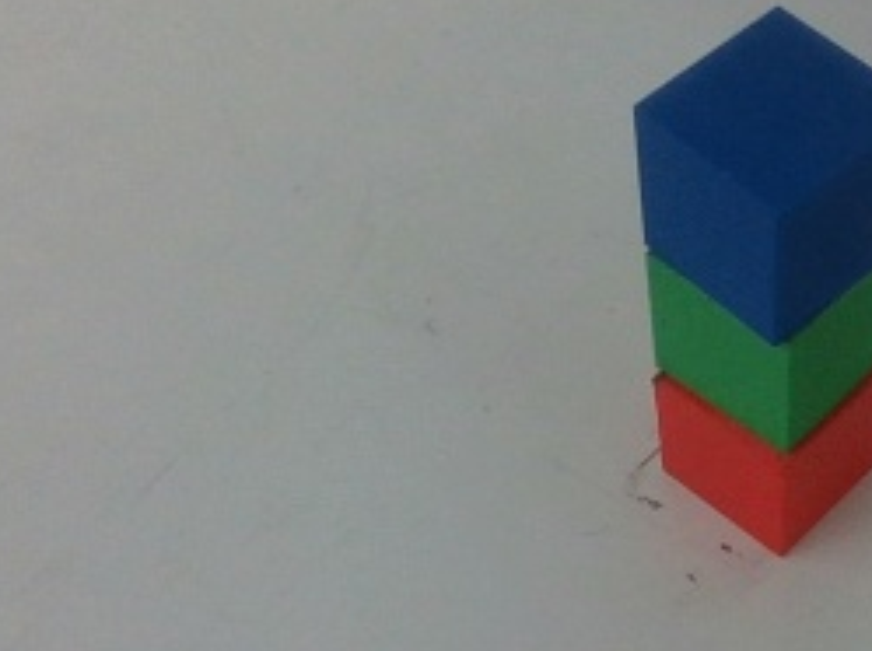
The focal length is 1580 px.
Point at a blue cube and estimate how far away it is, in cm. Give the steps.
Position in the image: (779, 134)
Opposite edges: (693, 63), (863, 272)
Apparent span = √((863 - 693)² + (272 - 63)²) = 269 px
True span ≈ 6.6 cm
Distance = focal length × true span / apparent span = 1580 × 6.6 / 269 = 38.8 cm
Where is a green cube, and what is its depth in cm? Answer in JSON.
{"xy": [779, 386], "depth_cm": 41.3}
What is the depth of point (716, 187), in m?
0.36
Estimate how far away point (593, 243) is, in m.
0.56
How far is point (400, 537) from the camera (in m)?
0.49
